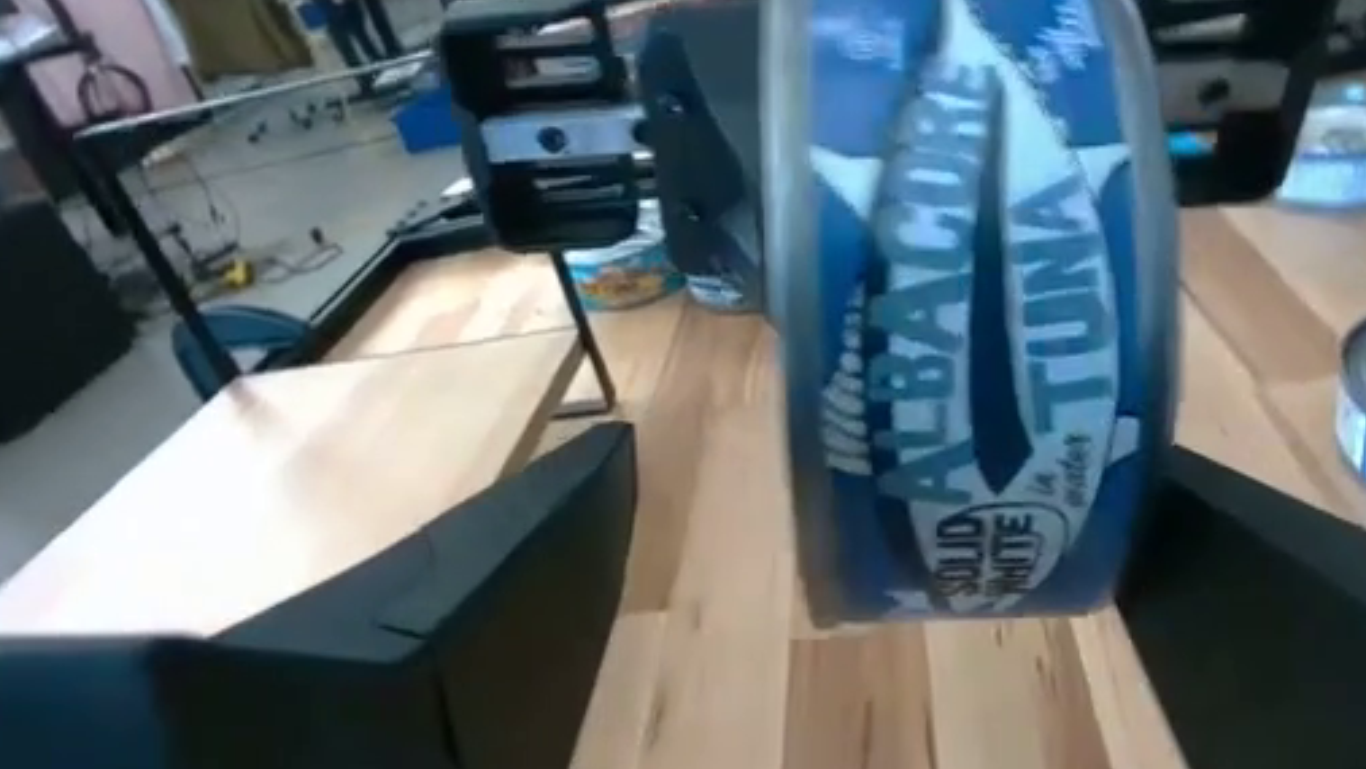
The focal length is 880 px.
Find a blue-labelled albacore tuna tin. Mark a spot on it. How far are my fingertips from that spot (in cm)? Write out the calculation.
Where the fingertips would meet: pixel (872, 466), depth ≈ 11.0 cm
Blue-labelled albacore tuna tin: pixel (962, 141), depth ≈ 7.1 cm
Forward = object depth - fingertip depth = 7.1 - 11.0 = -3.9 cm
Right of the fingertips ≈ 0.4 cm
Down from the fingertips ≈ -3.3 cm
Total distance = sqrt(forward^2 + right^2 + down^2) = sqrt((-3.9)^2 + 0.4^2 + (-3.3)^2) = 5.1 cm
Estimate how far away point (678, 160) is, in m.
0.172
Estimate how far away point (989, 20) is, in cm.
7.3
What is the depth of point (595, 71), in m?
0.182
